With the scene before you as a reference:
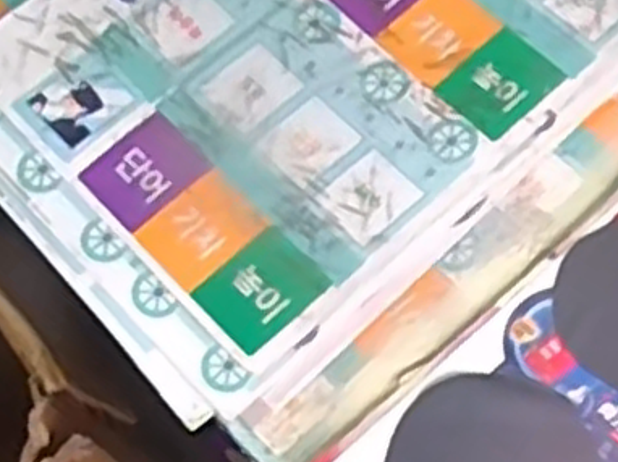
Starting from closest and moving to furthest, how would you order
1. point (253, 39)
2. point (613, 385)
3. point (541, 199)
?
point (613, 385) → point (541, 199) → point (253, 39)

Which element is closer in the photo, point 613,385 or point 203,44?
point 613,385

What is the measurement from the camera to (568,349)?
0.752 m

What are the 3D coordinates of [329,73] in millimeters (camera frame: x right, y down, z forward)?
(18, -132, 887)

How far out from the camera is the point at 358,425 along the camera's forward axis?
75.6 cm

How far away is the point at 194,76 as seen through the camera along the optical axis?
35.75 inches

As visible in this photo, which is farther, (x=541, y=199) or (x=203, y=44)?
(x=203, y=44)

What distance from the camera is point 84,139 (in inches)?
34.82

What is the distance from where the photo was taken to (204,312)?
80.2 cm

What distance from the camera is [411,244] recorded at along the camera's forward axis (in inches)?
31.75

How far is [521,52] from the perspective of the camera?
34.29 inches

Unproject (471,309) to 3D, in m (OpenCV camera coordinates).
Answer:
(0.126, 0.061, 0.786)

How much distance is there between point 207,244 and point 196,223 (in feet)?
0.076

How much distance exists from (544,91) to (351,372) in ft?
0.939

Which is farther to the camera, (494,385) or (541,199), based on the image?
(541,199)

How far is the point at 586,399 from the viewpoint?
735 mm

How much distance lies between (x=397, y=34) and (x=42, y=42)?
0.307 metres

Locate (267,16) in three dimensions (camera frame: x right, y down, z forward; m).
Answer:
(-0.035, -0.185, 0.924)

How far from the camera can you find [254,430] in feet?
2.508

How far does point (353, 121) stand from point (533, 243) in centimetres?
17.9

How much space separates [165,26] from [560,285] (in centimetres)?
41.4

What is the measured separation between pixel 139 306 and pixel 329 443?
0.606 feet

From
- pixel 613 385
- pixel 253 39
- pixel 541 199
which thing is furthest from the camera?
pixel 253 39
